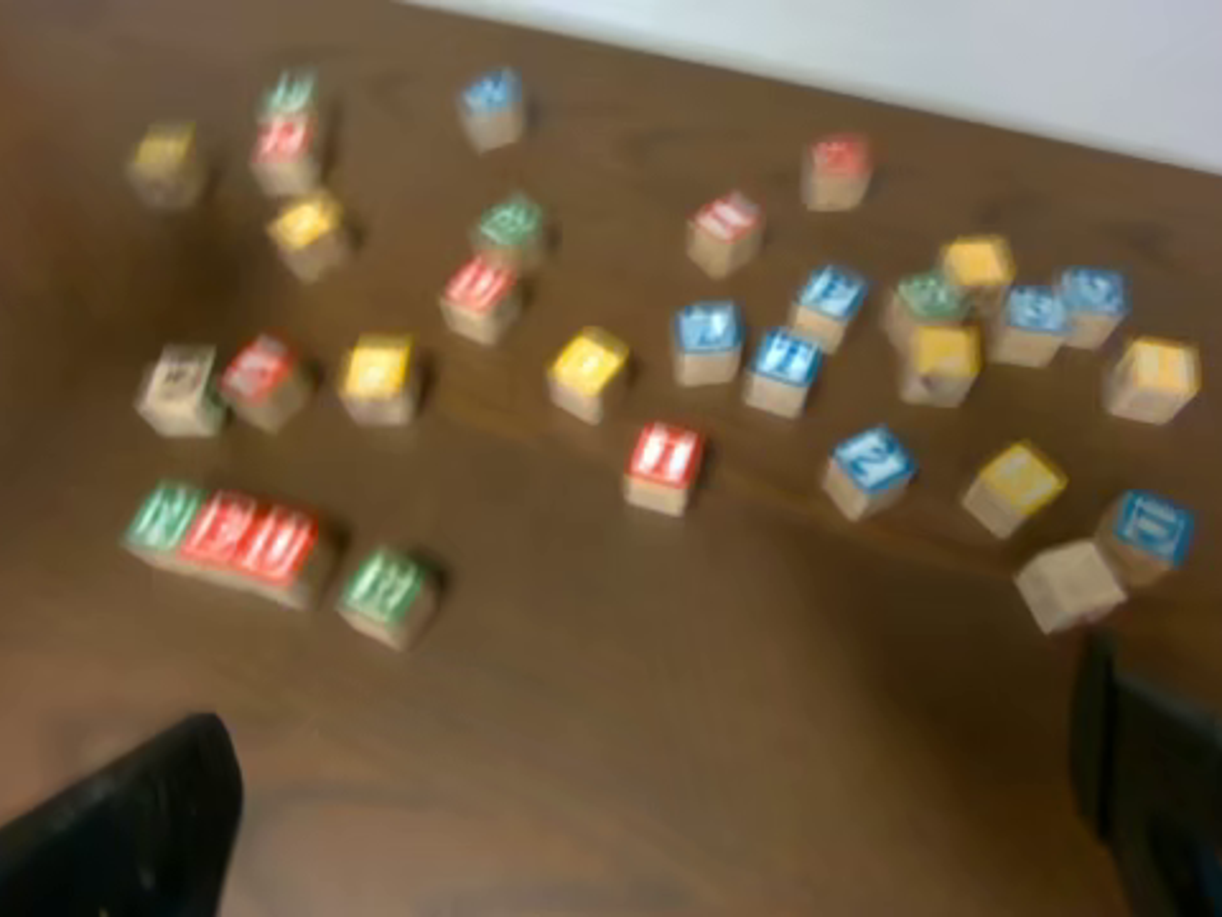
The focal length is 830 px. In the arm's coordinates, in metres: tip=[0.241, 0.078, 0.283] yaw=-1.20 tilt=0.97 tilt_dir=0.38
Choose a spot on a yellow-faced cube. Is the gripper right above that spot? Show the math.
Yellow-faced cube: pixel (1149, 390)
Where the gripper would land: (644, 897)
Error right in the picture ~ 0.268 m
Error up in the picture ~ 0.237 m
Picture right, in the arm's axes = (cos(yaw), sin(yaw)) = (cos(-1.20), sin(-1.20)) = (0.362, -0.932)
Picture up, in the arm's axes = (-sin(yaw), cos(yaw)) = (0.932, 0.362)
Move = error right * picture right + error up * picture up = 0.268 * (0.362, -0.932) + 0.237 * (0.932, 0.362) = (0.318, -0.164) m
New position = tip + move = (0.241, 0.078) + (0.318, -0.164) = (0.559, -0.086) m
Distance to move = sqrt(0.318**2 + (-0.164)**2) = 0.358 m
Lined up (within 0.02 m)? 0.358 >= 0.02, so no
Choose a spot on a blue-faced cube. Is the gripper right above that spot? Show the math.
Blue-faced cube: pixel (709, 334)
Where the gripper would land: (644, 897)
Error right in the picture ~ 0.034 m
Error up in the picture ~ 0.270 m
Picture right, in the arm's axes = (cos(yaw), sin(yaw)) = (cos(-1.20), sin(-1.20)) = (0.362, -0.932)
Picture up, in the arm's axes = (-sin(yaw), cos(yaw)) = (0.932, 0.362)
Move = error right * picture right + error up * picture up = 0.034 * (0.362, -0.932) + 0.270 * (0.932, 0.362) = (0.264, 0.066) m
New position = tip + move = (0.241, 0.078) + (0.264, 0.066) = (0.505, 0.144) m
Distance to move = sqrt(0.264**2 + 0.066**2) = 0.272 m
Lined up (within 0.02 m)? 0.272 >= 0.02, so no
